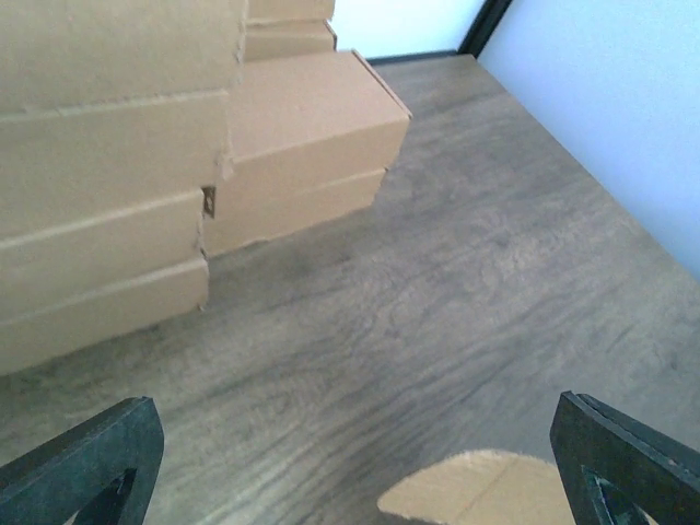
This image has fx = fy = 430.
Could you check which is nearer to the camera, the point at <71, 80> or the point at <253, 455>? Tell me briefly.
The point at <71, 80>, I think.
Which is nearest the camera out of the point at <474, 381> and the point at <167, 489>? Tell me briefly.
That would be the point at <167, 489>.
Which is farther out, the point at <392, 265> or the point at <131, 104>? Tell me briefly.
The point at <392, 265> is farther.
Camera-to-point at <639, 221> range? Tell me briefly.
630 mm from the camera.
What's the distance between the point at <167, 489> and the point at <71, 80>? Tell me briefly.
Estimated: 227 mm.
